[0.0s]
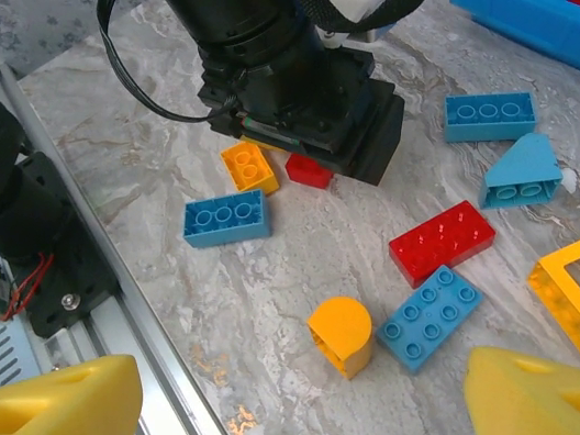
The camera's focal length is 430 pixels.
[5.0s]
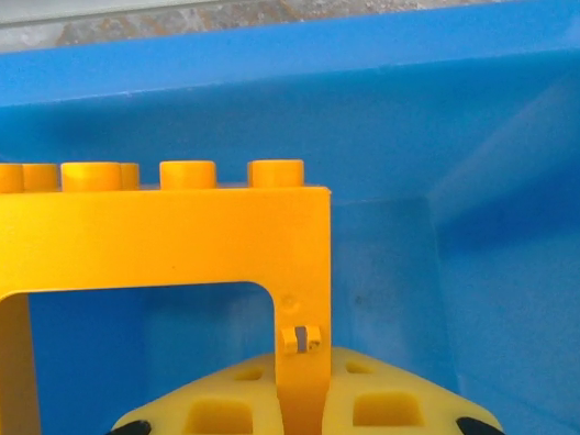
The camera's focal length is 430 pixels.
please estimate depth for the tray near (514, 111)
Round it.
10cm
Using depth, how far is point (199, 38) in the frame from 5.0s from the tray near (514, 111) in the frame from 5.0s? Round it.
7cm
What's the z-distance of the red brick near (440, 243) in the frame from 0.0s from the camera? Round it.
28cm
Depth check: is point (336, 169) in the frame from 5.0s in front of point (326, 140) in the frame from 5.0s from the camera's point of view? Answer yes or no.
no
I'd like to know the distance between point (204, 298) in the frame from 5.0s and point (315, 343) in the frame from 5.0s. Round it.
11cm
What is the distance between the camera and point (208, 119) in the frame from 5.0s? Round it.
9cm
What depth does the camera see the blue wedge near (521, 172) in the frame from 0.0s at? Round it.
28cm
